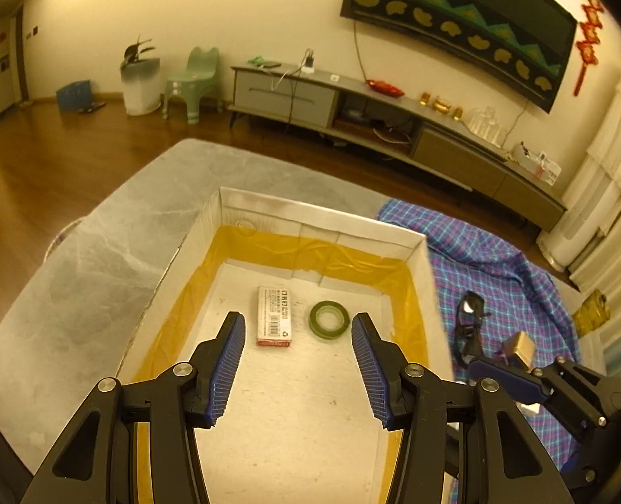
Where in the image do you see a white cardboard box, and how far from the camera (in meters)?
(321, 216), 0.258 meters

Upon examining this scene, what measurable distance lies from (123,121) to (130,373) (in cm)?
221.4

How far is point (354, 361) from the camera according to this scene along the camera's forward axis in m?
0.282

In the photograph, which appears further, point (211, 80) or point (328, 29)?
point (211, 80)

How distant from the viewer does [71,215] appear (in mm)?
876

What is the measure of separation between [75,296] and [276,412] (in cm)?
29.5

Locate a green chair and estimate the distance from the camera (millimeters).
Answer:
(194, 83), 1350 millimeters

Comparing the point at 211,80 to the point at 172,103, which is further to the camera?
the point at 172,103

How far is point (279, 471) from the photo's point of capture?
188mm

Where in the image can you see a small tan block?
(520,348)

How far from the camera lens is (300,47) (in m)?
1.313

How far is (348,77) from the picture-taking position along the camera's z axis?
1396mm

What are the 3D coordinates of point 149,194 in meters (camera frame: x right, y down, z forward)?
(-0.279, -0.101, 0.396)

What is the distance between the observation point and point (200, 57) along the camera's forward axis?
139.0cm

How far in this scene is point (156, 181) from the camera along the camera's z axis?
0.422 m

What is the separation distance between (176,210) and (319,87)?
1.177 metres

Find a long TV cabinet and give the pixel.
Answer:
[386, 111]

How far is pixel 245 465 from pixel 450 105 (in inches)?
72.43

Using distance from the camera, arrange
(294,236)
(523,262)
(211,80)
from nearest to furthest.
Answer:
(294,236) < (523,262) < (211,80)

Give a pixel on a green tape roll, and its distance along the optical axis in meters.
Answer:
[329, 320], 0.306 meters

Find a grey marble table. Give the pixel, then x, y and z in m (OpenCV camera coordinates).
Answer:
[97, 266], at (-0.297, 0.021, 0.286)

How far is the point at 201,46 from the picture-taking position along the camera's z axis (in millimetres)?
1378

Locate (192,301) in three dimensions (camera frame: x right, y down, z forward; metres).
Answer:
(-0.114, 0.049, 0.238)
